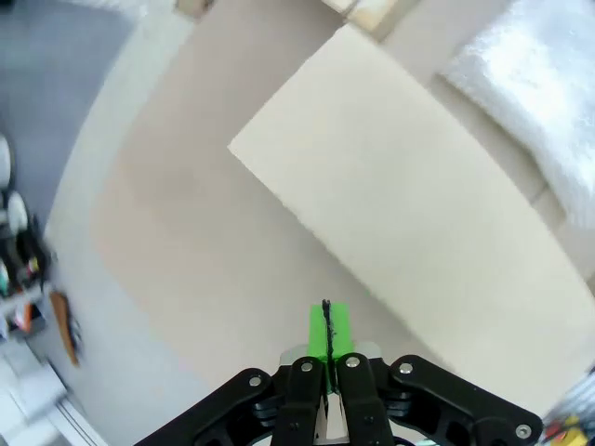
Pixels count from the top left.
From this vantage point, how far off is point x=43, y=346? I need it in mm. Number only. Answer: 2523
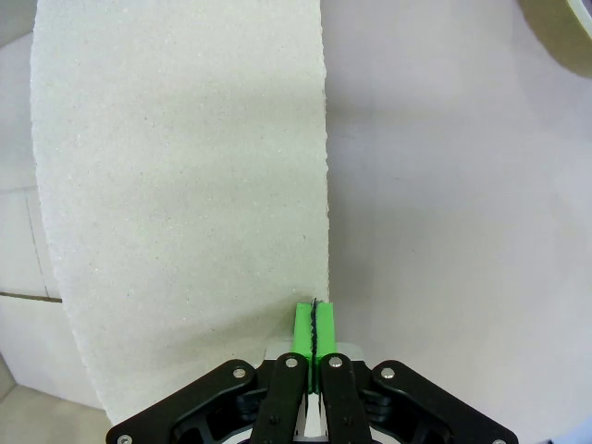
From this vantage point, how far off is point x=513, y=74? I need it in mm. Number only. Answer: 170
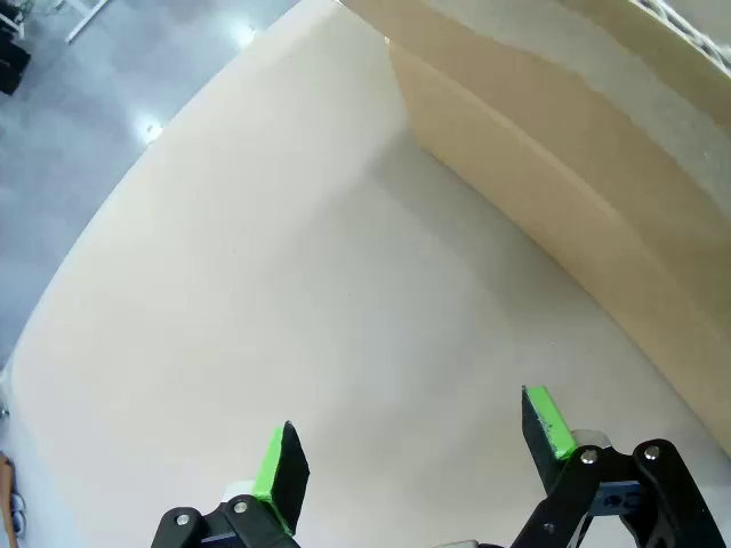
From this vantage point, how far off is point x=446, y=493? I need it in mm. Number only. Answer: 228
